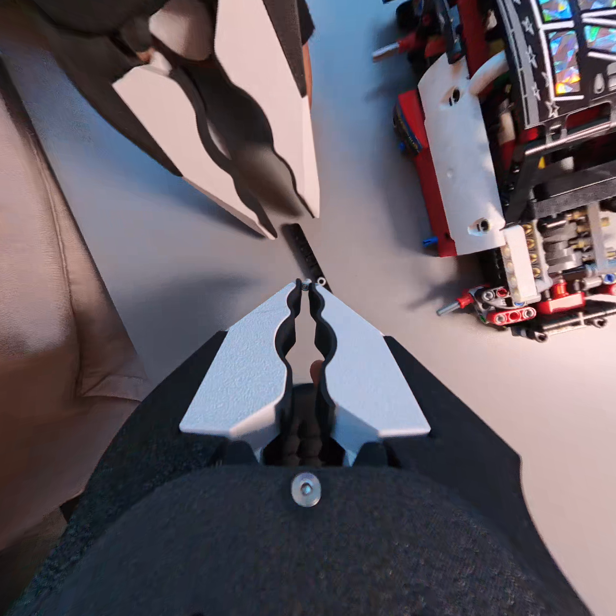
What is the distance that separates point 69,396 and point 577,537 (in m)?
0.411

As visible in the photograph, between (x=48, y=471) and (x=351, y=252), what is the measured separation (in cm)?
29.3

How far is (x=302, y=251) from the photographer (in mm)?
183

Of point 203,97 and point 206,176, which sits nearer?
point 206,176

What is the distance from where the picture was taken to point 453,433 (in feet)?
0.208

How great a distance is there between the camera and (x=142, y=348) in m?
0.207

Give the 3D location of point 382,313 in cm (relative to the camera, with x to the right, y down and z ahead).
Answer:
(5.4, 0.4, 18.7)

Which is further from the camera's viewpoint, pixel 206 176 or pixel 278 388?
pixel 206 176

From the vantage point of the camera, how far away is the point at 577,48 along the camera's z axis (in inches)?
3.82

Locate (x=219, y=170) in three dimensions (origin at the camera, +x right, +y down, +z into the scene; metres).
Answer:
(-0.046, -0.072, 0.135)

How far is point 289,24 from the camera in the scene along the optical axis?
10.1cm

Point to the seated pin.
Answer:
[306, 285]

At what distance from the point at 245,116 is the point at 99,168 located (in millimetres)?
114

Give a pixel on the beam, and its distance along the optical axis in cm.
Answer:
[301,250], 18.3 cm

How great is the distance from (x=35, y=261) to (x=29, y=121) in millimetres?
114

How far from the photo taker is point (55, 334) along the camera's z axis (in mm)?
184

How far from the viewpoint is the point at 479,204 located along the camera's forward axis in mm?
131

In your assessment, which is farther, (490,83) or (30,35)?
(30,35)

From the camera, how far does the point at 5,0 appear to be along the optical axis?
0.585 feet
